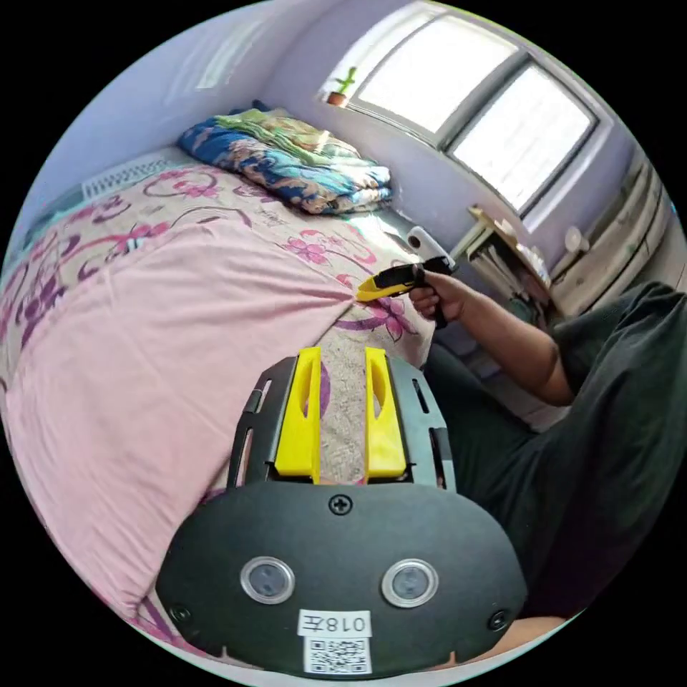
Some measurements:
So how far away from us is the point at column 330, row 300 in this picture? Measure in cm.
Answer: The point at column 330, row 300 sits about 41.3 cm away.
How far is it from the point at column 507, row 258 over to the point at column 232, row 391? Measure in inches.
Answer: ~44.2 in
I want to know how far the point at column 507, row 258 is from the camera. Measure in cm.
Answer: The depth is 70.2 cm.
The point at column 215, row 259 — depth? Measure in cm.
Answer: Close to 33.3 cm.
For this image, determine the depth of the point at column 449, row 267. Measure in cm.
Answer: About 36.9 cm from the camera.
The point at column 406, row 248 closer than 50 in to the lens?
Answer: Yes.
